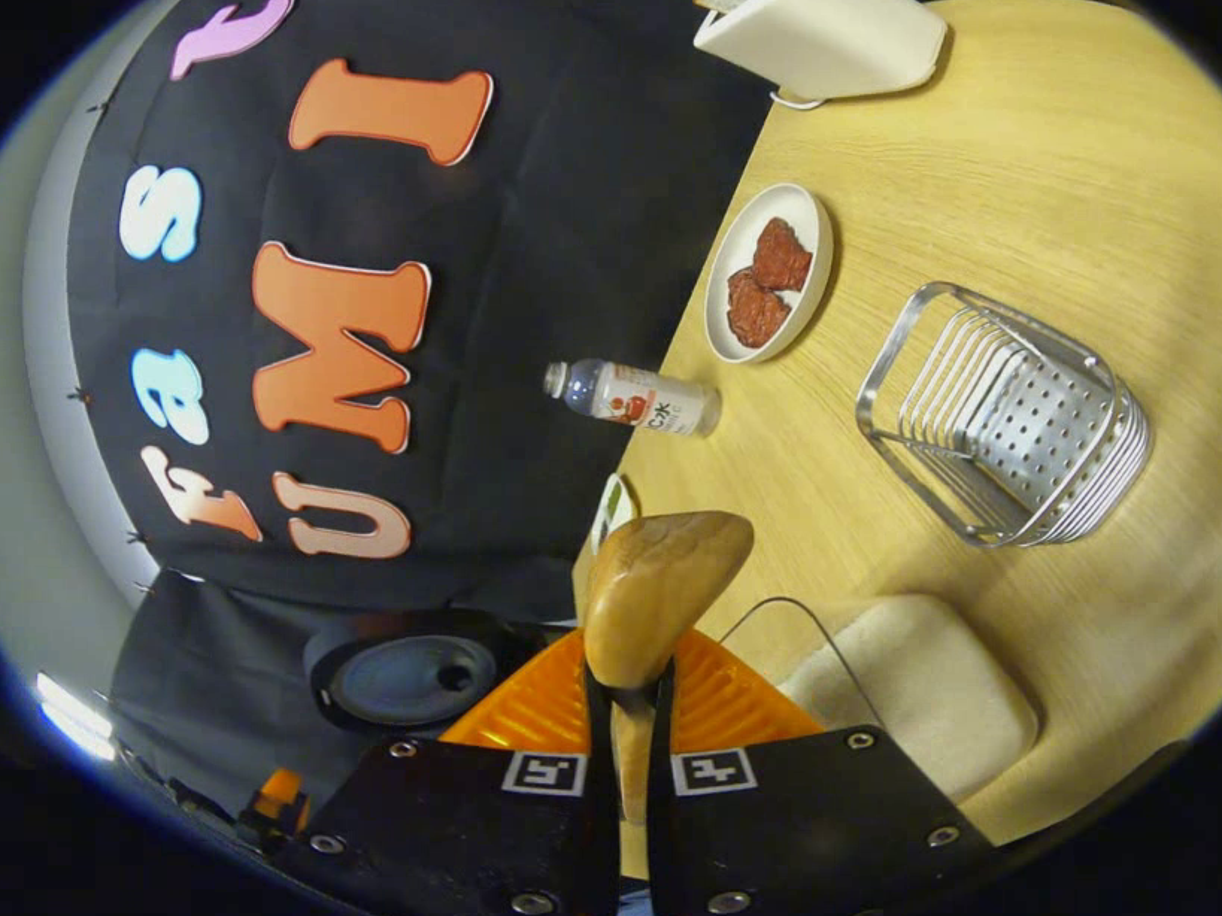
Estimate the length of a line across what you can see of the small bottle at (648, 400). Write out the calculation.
Real size ≈ 19.3 cm
Opposite edges: (545, 375), (719, 418)
Apparent size = √((719 − 545)² + (418 − 375)²) = 179 px
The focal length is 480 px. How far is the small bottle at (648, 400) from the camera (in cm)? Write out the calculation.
Depth = focal length × real size / apparent size = 480 × 19.3 / 179 = 51.8 cm
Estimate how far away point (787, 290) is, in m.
0.43
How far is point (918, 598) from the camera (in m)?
0.20
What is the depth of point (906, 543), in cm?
24.5
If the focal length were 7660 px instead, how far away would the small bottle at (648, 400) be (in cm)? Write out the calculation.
Depth = focal length × real size / apparent size = 7660 × 19.3 / 179 = 825.9 cm
